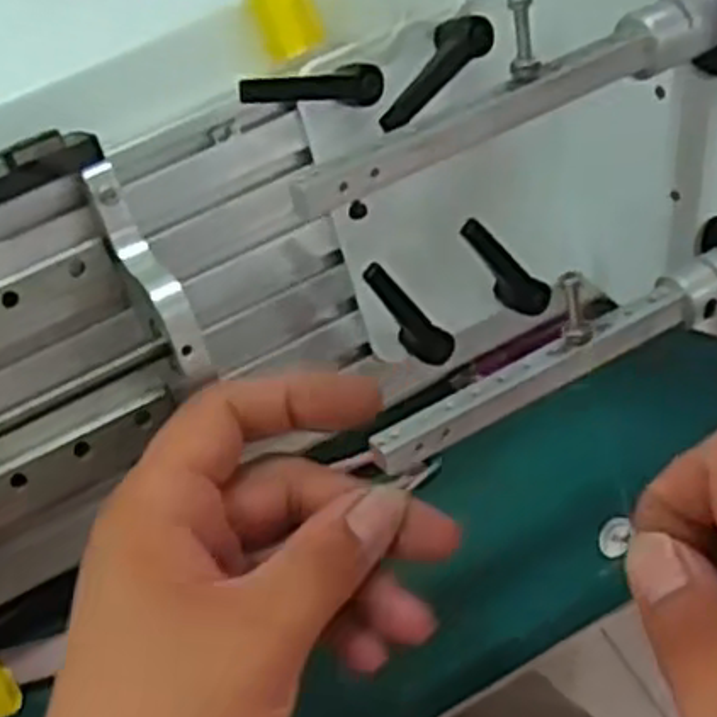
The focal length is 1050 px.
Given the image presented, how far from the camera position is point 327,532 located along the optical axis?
1.022 ft

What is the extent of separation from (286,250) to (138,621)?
0.167 meters

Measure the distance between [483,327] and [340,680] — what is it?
6.06 inches

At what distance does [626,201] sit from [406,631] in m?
0.205

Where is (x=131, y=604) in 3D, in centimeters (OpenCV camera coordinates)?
(-6.4, 7.0, 28.9)

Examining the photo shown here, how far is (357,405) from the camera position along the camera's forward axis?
1.112 ft

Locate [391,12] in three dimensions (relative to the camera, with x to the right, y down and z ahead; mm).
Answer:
(10, -120, 385)

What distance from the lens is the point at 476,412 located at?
33.5cm

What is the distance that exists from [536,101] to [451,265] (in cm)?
11.8

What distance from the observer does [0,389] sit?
13.89 inches

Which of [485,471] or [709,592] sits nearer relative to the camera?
[709,592]

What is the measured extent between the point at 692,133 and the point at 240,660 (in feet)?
0.733

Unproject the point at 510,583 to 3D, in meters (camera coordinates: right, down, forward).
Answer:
(0.062, 0.093, 0.436)

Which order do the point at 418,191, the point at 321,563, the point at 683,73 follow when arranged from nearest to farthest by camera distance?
the point at 321,563, the point at 683,73, the point at 418,191

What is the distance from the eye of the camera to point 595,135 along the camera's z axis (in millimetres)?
429

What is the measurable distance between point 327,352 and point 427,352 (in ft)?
0.132

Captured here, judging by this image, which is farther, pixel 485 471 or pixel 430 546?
pixel 485 471

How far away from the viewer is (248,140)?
1.246 ft

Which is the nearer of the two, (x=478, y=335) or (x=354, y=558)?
(x=354, y=558)

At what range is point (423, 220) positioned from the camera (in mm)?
418

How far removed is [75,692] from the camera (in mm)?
282

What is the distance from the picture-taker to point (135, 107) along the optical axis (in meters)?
0.381

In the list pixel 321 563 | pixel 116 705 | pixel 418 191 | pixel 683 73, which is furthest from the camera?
pixel 418 191
